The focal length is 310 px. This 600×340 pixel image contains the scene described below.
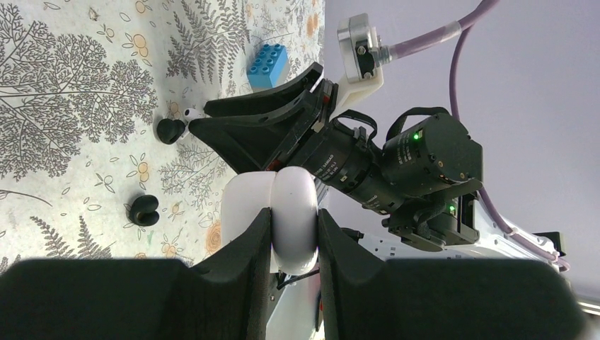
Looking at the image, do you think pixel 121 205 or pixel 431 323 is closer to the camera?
pixel 431 323

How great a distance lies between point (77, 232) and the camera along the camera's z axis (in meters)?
0.20

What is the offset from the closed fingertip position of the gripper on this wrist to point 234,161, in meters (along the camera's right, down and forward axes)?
(-0.060, -0.029, 0.134)

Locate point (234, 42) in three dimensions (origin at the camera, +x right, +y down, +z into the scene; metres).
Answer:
(-0.077, -0.150, 0.348)

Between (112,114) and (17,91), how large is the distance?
0.183 ft

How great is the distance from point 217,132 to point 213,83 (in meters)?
0.08

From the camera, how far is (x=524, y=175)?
74.3 cm

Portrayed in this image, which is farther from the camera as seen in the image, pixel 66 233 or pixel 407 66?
pixel 407 66

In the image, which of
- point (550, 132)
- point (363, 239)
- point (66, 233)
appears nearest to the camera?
point (66, 233)

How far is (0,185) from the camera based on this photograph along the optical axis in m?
0.16

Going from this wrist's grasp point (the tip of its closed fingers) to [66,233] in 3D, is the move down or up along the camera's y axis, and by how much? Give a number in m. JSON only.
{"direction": "down", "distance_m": 0.020}

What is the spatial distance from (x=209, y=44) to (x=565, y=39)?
0.71 meters

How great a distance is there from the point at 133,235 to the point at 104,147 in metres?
0.08

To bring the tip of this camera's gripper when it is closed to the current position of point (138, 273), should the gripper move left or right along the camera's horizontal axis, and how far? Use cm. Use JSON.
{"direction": "left", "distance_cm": 1.6}

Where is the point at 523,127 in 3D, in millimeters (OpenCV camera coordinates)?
(517, -107, 699)

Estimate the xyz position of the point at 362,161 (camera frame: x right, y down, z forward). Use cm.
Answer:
(5.5, -1.1, 27.5)

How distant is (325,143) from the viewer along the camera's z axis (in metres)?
0.26

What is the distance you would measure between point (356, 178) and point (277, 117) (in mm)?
94

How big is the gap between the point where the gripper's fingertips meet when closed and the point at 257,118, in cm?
12.9

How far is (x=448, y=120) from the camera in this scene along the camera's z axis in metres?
0.23

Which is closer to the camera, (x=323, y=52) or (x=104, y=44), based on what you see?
(x=104, y=44)

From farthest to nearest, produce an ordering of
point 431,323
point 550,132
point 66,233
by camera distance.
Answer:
1. point 550,132
2. point 66,233
3. point 431,323

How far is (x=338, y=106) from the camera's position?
9.49 inches

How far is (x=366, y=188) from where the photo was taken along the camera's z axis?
0.28 meters

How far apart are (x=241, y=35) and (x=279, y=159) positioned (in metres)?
0.18

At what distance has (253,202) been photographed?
0.478ft

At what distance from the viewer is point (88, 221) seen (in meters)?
0.20
